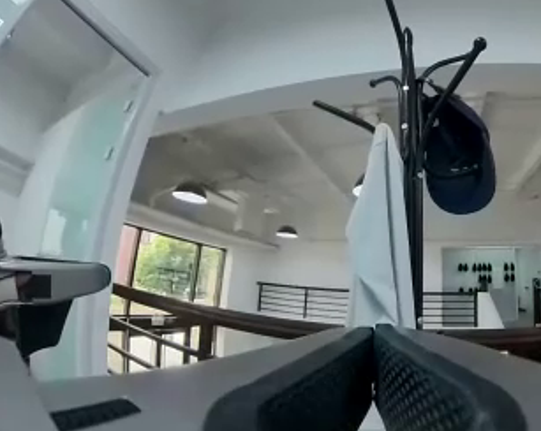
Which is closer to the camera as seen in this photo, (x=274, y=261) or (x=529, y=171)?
(x=529, y=171)

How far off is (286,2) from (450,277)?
20.983 ft

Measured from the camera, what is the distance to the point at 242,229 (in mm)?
4934

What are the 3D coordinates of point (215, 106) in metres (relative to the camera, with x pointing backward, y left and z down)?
(-1.691, 0.371, -0.674)

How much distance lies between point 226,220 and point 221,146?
1.640m

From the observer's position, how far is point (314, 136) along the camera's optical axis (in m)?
4.416

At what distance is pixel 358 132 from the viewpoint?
158.86 inches

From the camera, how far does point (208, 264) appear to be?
21.883 ft

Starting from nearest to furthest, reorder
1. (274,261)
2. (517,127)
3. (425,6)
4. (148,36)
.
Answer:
(425,6)
(148,36)
(517,127)
(274,261)

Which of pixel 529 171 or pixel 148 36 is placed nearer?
pixel 148 36

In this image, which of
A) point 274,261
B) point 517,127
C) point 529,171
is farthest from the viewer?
point 274,261

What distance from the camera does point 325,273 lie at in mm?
6297

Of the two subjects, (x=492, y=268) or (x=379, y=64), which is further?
(x=492, y=268)

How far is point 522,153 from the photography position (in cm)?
309.7

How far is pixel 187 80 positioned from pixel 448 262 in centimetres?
639.7

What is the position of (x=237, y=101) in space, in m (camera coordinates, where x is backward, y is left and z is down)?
(-1.588, 0.227, -0.674)

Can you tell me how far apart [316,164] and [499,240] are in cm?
440.9

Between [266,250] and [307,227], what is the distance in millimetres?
1214

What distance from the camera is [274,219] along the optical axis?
21.210 feet

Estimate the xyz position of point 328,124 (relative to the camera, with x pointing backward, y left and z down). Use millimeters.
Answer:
(-3990, -849, -1440)

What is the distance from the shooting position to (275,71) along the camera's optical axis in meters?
1.464

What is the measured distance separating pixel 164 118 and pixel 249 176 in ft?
11.885

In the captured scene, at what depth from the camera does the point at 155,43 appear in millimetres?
1753
